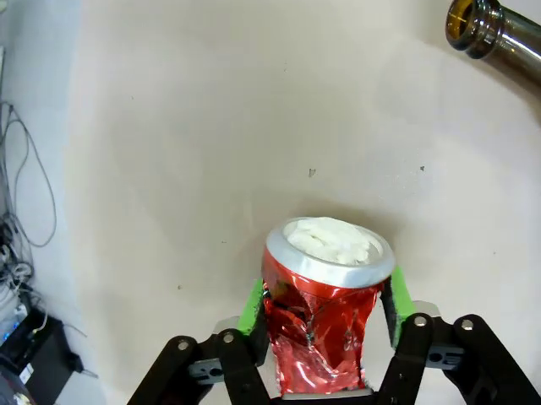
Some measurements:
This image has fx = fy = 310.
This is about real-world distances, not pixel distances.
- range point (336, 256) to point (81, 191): 0.133m.
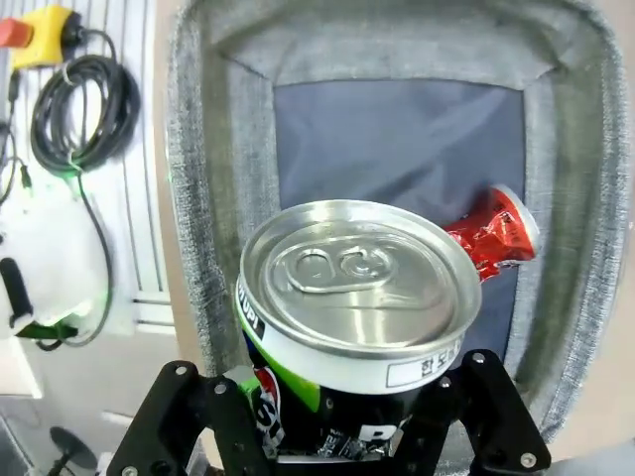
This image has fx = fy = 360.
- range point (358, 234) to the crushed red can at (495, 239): 0.094m.
